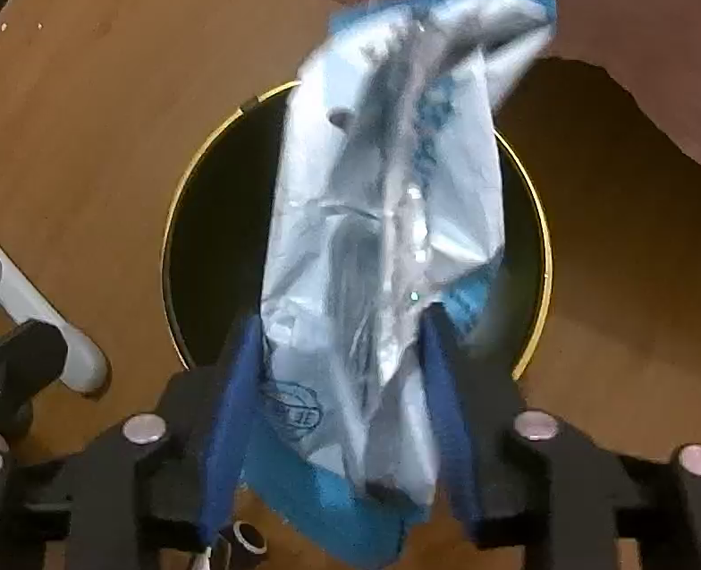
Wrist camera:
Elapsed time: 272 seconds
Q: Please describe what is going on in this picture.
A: A gripper with two black and blue jaws has a crumpled silver and blue wrapper between them, above a round dark container with a gold-colored rim. The container sits on a brown surface, with a white rounded object and some black items near the left and bottom edges.
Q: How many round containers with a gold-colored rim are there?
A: There is one round container with a gold-colored rim.
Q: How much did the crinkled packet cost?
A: I can't tell what the packet cost from this photo.
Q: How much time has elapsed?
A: The elapsed time is 272 seconds.
Q: Of the black bin near (x=216, y=250) and the point at (x=450, y=117), is the latter farther from the camera? Reply YES or NO.
A: NO.
